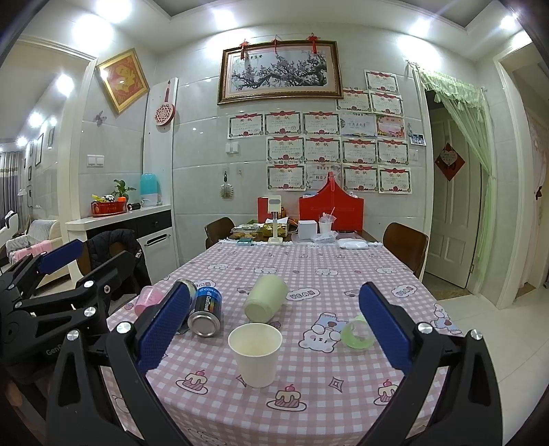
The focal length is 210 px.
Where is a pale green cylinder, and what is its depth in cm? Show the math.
Position in the image: (267, 294)
Opposite edges: (250, 291), (280, 307)
Span in the image = √((280 - 250)² + (307 - 291)²) = 34 px
Real span ≈ 7.1 cm
Depth = focal length × real span / span in the image = 210 × 7.1 / 34 = 43.9 cm
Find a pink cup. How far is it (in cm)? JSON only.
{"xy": [149, 296], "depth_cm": 40.1}
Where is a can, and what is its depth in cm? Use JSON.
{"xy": [205, 323], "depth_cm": 35.3}
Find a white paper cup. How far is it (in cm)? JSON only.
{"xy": [254, 344], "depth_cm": 28.6}
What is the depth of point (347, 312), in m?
0.45
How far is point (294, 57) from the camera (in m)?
1.30
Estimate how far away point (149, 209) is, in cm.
140.3
